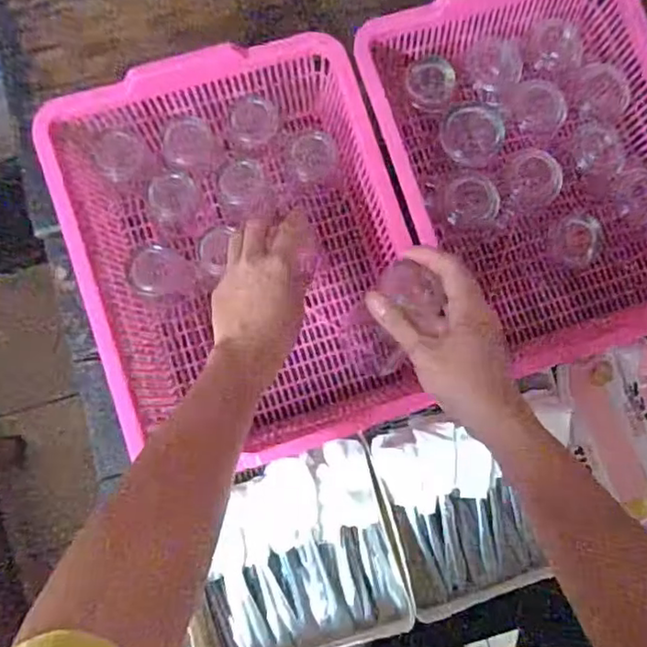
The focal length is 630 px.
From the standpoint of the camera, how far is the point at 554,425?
62.4 centimetres

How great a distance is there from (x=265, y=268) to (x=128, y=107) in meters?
0.222

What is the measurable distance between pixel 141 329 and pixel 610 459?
0.495m

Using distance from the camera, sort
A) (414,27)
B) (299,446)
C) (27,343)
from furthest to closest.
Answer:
(27,343) → (414,27) → (299,446)

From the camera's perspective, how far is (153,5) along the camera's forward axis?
2.586ft

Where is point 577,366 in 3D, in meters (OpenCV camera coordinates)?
(0.263, 0.045, 0.626)

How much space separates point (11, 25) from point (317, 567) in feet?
2.311

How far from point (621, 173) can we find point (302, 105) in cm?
35.6

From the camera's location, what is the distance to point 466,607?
60.1 centimetres

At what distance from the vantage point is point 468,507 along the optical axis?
0.631 meters

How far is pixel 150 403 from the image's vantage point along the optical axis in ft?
2.067

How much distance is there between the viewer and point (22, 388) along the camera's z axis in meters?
1.432

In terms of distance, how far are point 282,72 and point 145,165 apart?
16.6cm

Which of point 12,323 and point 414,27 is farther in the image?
point 12,323

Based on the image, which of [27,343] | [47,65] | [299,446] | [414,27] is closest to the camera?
[299,446]

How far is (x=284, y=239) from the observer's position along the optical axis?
566mm

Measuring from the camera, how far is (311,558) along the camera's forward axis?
0.643 metres

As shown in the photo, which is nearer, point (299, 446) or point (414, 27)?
point (299, 446)

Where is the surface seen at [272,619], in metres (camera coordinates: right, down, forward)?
(-0.051, 0.304, 0.642)

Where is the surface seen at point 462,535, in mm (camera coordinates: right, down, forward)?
(146, 221, 633)

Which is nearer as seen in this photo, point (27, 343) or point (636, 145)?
point (636, 145)

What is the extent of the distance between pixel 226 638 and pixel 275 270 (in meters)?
0.379

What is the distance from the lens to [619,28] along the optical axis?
2.183ft
